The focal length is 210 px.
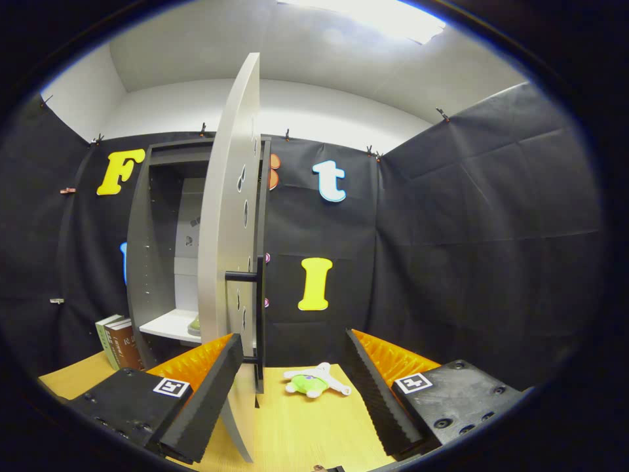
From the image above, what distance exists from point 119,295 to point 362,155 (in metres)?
1.71

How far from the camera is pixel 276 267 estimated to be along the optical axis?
1033mm

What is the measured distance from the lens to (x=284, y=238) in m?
1.06

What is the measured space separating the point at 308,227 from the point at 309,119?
87.3 centimetres

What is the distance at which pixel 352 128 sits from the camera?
1367mm

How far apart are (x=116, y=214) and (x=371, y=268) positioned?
4.794 feet

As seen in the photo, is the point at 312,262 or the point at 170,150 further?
the point at 312,262

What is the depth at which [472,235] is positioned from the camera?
2.426 feet

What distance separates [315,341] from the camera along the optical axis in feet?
3.44

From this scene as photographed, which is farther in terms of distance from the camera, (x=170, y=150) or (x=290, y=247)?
(x=290, y=247)

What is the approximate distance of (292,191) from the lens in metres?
1.11

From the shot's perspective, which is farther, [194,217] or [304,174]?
[304,174]

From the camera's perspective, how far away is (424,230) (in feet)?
3.23

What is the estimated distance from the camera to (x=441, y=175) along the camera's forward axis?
0.90 metres

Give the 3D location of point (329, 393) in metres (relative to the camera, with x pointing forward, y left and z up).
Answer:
(0.541, -0.071, -0.606)

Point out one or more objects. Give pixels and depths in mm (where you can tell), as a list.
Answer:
- white shelf [168,324]: 505 mm
- black bar handle [258,313]
- dark cabinet [156,242]: 585 mm
- wooden table [315,433]

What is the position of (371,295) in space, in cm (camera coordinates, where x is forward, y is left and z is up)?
(119.4, -34.0, -39.5)

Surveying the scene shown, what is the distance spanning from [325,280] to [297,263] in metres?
0.19
